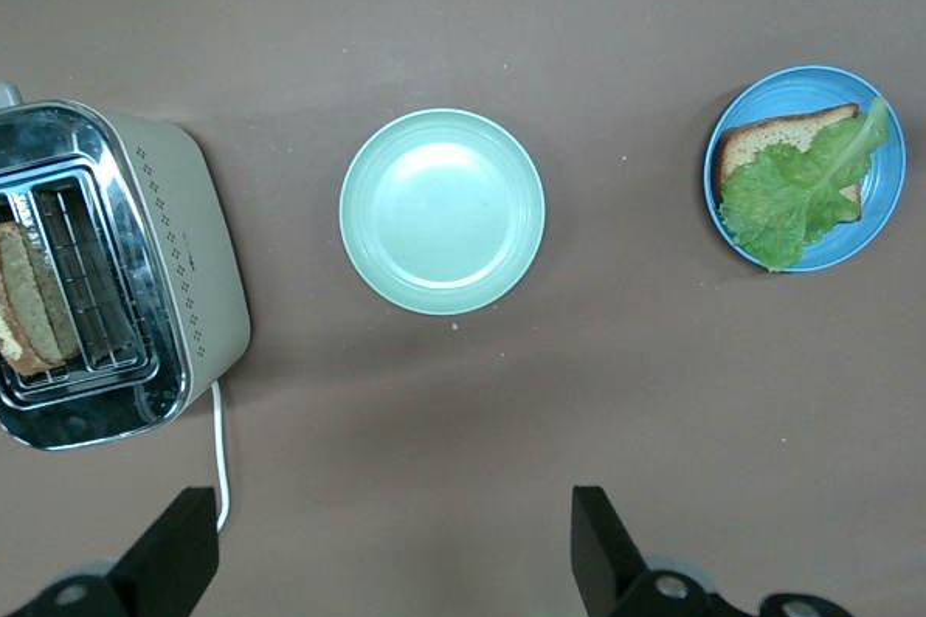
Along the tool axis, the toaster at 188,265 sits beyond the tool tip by 32cm.
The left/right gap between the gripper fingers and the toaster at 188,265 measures 19cm to the left.
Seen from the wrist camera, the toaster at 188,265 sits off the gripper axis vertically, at 4cm up.
